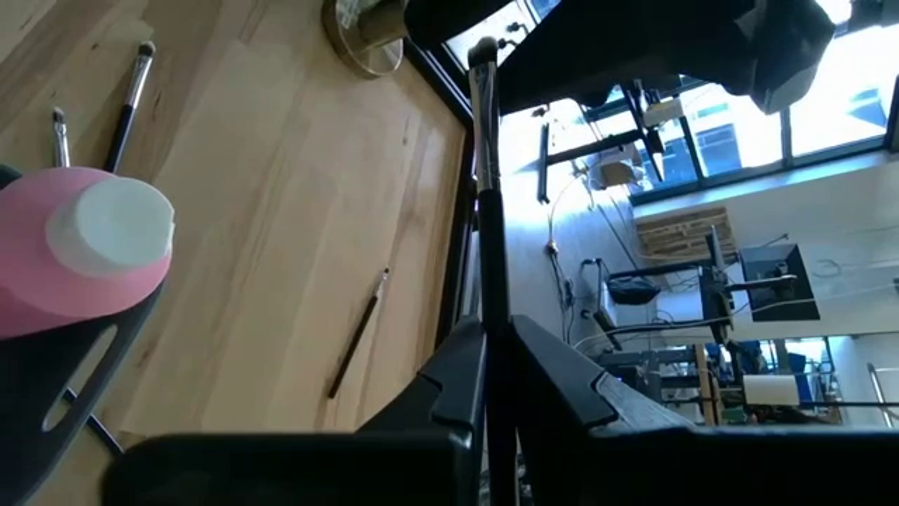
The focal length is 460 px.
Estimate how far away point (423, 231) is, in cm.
53.7
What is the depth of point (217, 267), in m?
0.320
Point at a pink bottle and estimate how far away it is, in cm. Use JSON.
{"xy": [86, 218], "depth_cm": 12.2}
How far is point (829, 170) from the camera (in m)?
4.496
